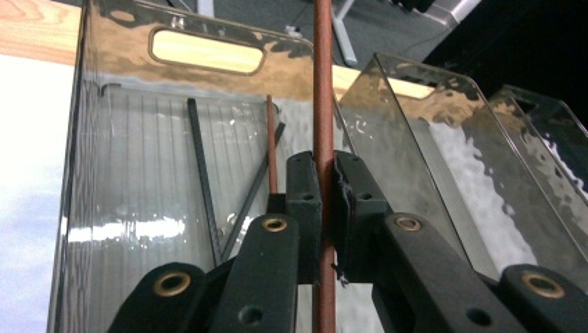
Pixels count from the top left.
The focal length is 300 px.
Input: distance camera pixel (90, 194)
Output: 6.8 inches
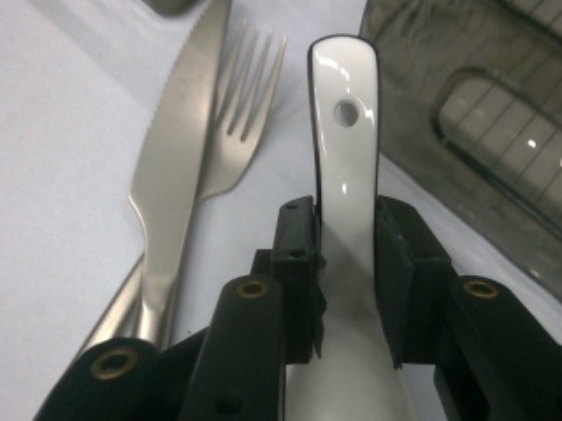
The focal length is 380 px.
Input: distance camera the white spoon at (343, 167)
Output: 3.2 inches
